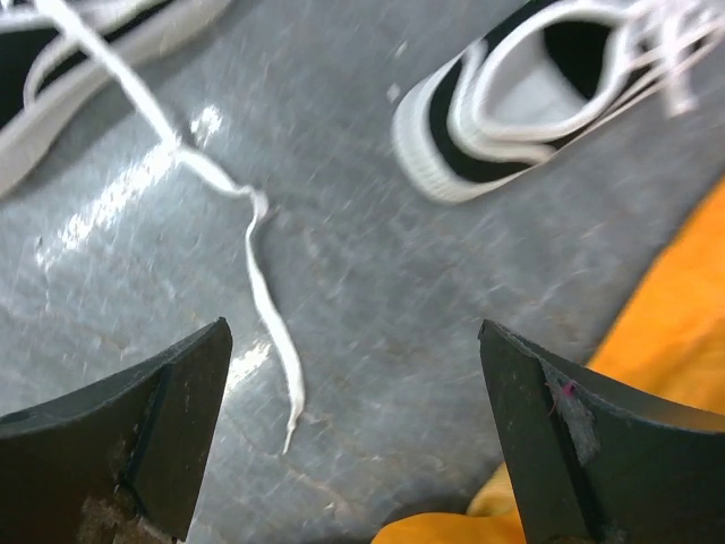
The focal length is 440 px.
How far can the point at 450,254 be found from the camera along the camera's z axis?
292mm

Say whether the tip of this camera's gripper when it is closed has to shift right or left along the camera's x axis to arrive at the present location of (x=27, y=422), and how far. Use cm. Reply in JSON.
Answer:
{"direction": "left", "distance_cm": 5.3}

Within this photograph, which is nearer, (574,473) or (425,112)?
(574,473)

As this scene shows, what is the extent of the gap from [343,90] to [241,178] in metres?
0.083

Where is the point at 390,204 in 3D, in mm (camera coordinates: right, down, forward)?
(19, -44, 284)

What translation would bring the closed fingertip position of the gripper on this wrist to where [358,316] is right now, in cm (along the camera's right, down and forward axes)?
(0.1, 0.8, 14.2)

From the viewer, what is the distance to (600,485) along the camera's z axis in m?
0.077

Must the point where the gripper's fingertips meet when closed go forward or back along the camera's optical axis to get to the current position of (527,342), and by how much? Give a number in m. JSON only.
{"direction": "back", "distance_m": 0.027}

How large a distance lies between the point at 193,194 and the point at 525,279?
22.3 centimetres

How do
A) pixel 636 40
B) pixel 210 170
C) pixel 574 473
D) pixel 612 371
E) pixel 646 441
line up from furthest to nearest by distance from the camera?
pixel 612 371, pixel 210 170, pixel 636 40, pixel 574 473, pixel 646 441

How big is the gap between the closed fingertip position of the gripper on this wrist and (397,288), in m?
0.145

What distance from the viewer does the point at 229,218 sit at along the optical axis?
27.5 cm

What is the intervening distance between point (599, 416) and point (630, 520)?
16 mm

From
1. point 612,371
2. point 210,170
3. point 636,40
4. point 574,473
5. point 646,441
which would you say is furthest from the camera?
point 612,371

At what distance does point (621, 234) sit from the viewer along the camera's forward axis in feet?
0.996

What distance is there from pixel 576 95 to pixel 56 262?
0.319 metres

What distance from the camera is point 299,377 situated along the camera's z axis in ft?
0.956

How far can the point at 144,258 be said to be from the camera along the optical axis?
272 mm

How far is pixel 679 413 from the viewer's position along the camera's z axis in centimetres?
7.5

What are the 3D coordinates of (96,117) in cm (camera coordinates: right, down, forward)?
(-15.6, -9.2, 26.0)

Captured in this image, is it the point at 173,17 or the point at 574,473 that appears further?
the point at 173,17

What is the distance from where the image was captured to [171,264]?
27.4 centimetres

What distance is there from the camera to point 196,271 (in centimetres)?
27.6

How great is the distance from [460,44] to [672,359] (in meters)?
0.242

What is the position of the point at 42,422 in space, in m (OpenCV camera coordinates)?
(-0.052, 0.024, 0.072)

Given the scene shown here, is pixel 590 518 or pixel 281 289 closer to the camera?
pixel 590 518

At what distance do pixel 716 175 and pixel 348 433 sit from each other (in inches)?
12.26
